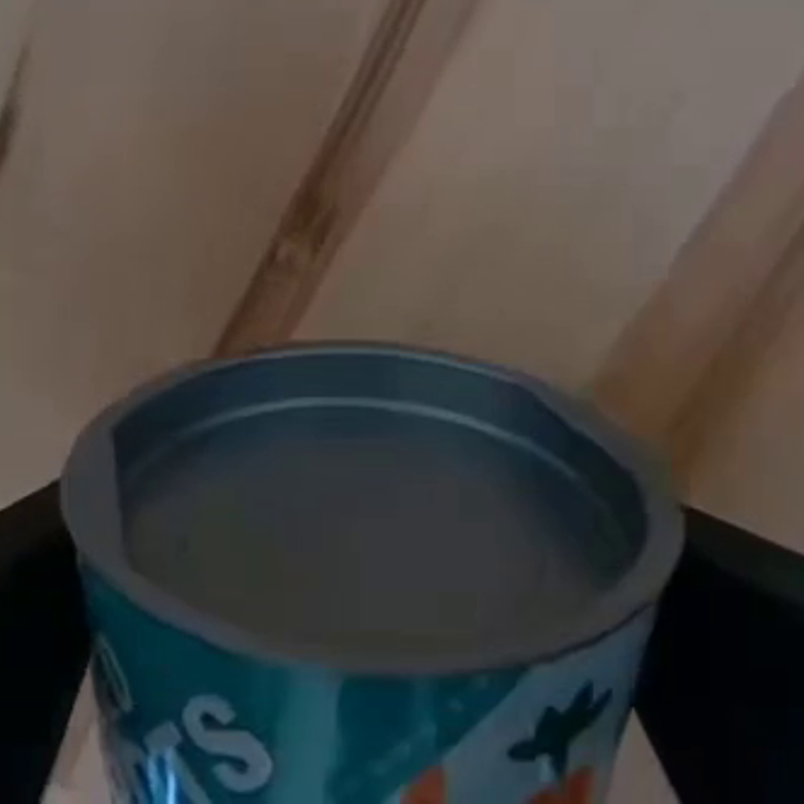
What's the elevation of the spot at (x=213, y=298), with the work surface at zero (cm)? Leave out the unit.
0.0
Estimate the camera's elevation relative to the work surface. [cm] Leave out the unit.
11.1
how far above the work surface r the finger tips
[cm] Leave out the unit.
1.9
